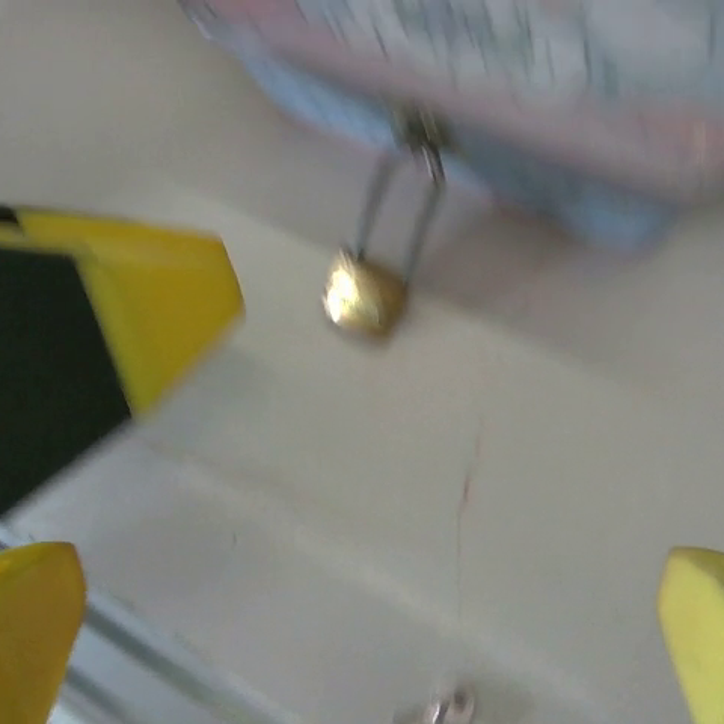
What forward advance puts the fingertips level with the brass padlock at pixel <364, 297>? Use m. 0.142 m
